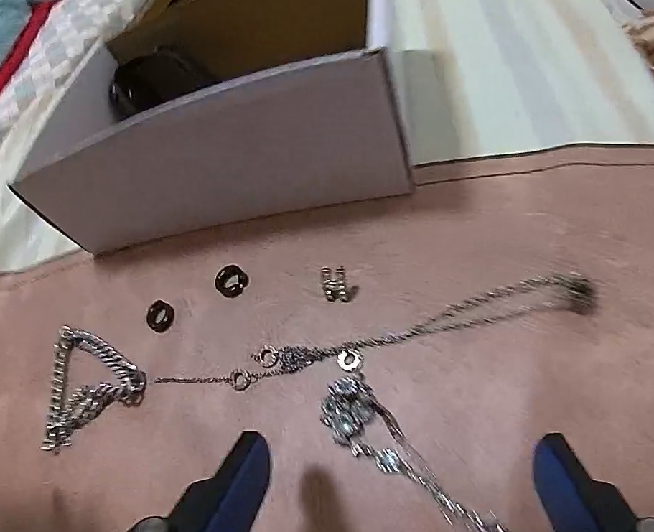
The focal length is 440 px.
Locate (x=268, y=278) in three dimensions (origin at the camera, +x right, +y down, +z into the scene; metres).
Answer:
(-0.024, 0.005, 0.180)

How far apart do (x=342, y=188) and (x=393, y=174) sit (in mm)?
22

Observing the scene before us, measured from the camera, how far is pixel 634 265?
136 millimetres

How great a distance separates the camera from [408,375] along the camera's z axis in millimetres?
142

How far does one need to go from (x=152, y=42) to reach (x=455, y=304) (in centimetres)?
23.6

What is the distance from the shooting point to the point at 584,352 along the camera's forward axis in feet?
0.416

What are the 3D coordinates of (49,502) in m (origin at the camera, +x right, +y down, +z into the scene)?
(-0.141, 0.105, 0.161)

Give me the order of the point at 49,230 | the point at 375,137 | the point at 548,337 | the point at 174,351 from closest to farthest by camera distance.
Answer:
the point at 548,337 → the point at 375,137 → the point at 174,351 → the point at 49,230

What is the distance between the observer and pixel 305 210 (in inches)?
7.62

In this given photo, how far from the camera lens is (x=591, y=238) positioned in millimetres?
146

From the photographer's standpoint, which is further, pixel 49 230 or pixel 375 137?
pixel 49 230

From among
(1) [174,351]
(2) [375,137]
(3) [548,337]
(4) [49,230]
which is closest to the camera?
(3) [548,337]

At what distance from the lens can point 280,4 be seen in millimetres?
218

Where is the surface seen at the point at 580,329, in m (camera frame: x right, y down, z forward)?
(0.085, 0.020, 0.131)

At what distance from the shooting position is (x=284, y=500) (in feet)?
0.436

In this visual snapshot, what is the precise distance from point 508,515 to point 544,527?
12 millimetres

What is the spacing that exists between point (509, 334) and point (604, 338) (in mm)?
34

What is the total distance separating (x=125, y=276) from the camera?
8.30 inches

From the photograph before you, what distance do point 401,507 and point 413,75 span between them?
20.9 cm

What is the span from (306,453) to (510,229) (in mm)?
111

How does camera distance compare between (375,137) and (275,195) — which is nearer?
(375,137)

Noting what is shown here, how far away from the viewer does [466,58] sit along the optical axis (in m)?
0.220

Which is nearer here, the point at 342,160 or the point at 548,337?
the point at 548,337
